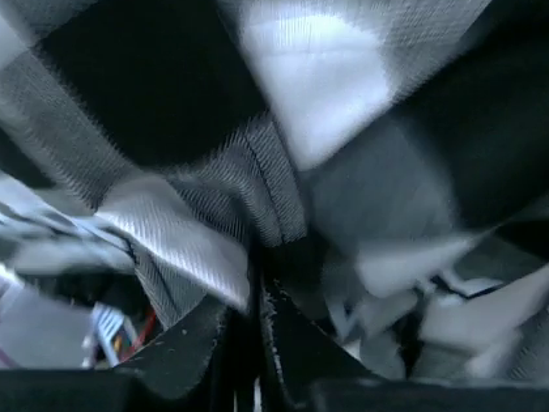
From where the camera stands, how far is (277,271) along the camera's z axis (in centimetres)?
14.3

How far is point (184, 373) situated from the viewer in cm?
7.4

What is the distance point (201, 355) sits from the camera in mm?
84

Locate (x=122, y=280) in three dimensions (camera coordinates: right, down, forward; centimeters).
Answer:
(-15.7, 7.7, 52.3)

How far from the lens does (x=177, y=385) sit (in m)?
0.07

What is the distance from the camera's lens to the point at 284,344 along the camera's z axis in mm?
90

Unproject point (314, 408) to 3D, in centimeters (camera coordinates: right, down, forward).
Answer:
(0.3, 1.6, 4.0)

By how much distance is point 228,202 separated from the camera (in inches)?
5.08

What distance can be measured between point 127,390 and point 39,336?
2.345 feet

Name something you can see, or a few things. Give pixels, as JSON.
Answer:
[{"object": "shirt", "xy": [339, 56]}]

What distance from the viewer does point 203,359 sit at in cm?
8.2

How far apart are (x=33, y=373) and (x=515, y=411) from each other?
3.2 cm

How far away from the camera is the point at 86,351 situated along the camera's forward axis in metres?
0.58
